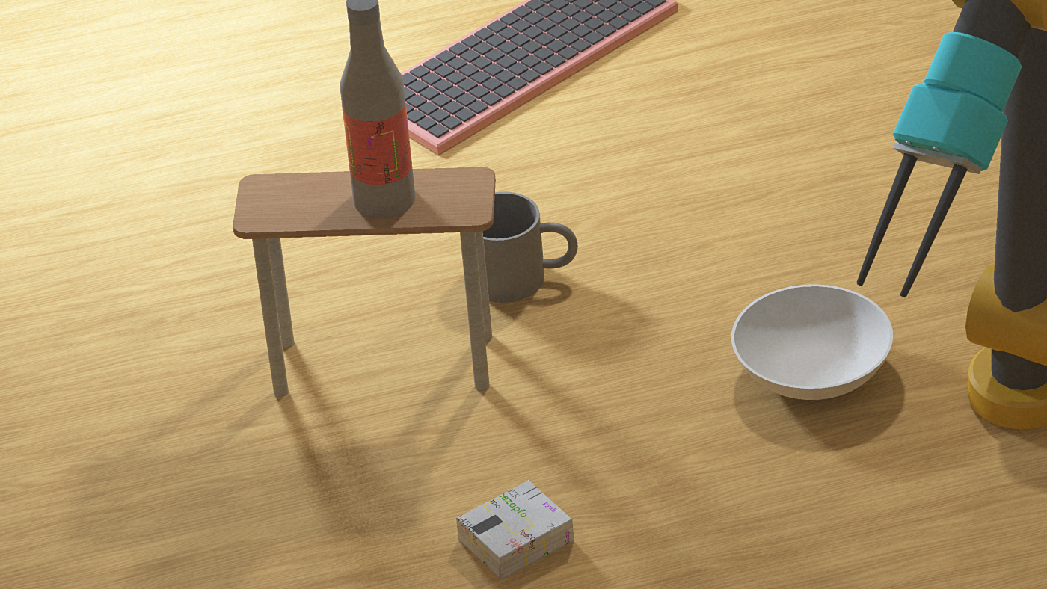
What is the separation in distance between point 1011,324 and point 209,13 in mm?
1123

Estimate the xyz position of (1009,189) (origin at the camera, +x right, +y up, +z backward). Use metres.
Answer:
(0.449, 0.097, -3.454)

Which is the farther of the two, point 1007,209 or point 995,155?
point 995,155

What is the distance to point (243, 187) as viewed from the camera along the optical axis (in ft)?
11.883

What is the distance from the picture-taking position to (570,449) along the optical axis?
3612 millimetres

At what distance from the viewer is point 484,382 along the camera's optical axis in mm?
3681

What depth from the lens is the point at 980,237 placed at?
150.48 inches

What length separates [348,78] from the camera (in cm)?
348.6

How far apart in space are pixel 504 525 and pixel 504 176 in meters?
0.570

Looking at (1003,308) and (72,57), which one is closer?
(1003,308)

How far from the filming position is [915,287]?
376.7 centimetres

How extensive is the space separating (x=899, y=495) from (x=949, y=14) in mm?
783

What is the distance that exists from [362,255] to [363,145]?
0.360m

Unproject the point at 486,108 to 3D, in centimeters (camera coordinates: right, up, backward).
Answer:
(-4.0, 20.1, -402.2)

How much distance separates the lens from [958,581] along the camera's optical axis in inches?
135.33

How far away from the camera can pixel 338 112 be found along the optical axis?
4.059 meters
